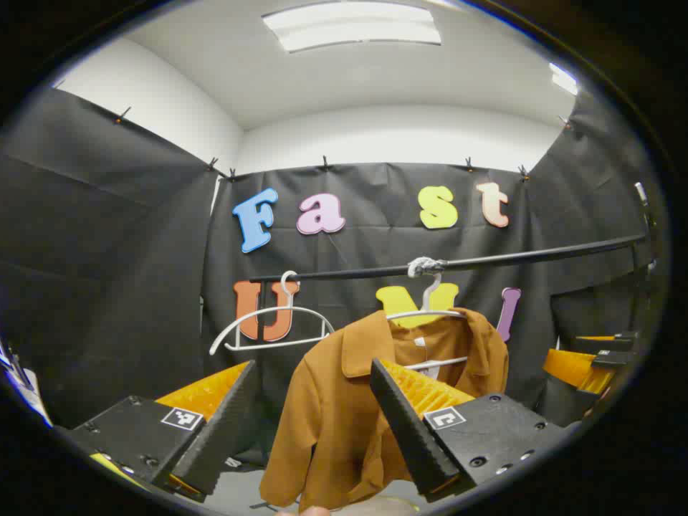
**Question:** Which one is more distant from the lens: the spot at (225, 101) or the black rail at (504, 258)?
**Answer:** Out of the spot at (225, 101) and the black rail at (504, 258), the one further from the camera is the spot at (225, 101).

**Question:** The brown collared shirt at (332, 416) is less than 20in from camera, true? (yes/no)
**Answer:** Yes.

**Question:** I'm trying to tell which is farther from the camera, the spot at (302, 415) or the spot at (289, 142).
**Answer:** Of the spot at (302, 415) and the spot at (289, 142), the one farther from the camera is the spot at (289, 142).

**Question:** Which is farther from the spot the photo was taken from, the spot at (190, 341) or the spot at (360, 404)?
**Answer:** For the spot at (190, 341) versus the spot at (360, 404), the deeper object is the spot at (190, 341).

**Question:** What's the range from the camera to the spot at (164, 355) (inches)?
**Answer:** From where the picture was taken, the spot at (164, 355) is about 23.9in away.

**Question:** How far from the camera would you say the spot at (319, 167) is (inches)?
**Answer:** The picture puts the spot at (319, 167) at a depth of 43.1in.

